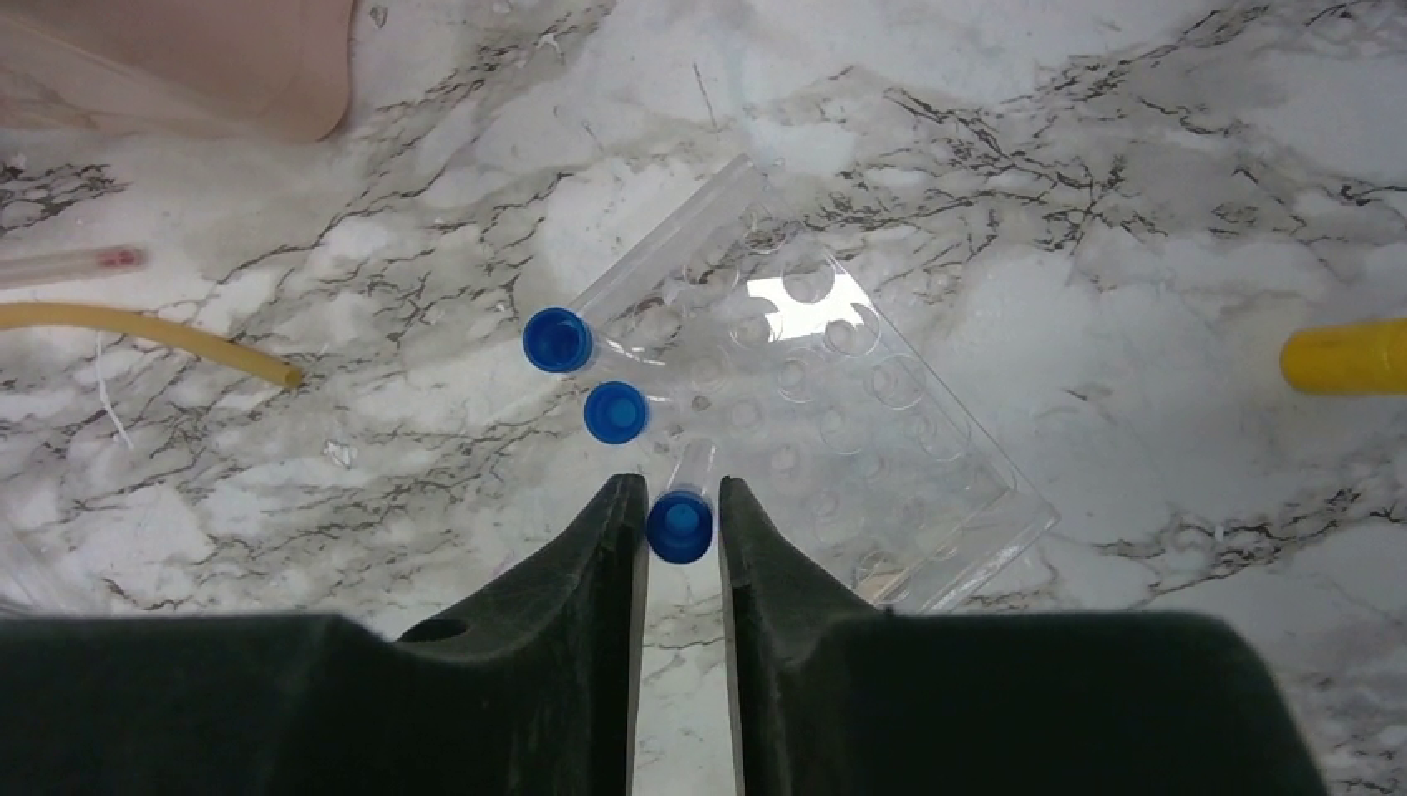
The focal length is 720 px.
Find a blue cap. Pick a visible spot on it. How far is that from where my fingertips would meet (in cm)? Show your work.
Where the fingertips would meet: pixel (682, 494), depth ≈ 14.9 cm
Blue cap: pixel (681, 524), depth ≈ 13.3 cm
Forward = object depth − fingertip depth = 13.3 − 14.9 = -1.6 cm
Right of the fingertips ≈ 0.0 cm
Down from the fingertips ≈ 0.4 cm
Total distance = √(forward² + right² + down²) = √((-1.6)² + 0.0² + 0.4²) = 1.6 cm
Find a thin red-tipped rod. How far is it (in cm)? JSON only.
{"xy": [73, 262], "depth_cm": 24.0}
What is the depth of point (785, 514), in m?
0.23
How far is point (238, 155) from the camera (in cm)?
23.8
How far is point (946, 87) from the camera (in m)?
0.23
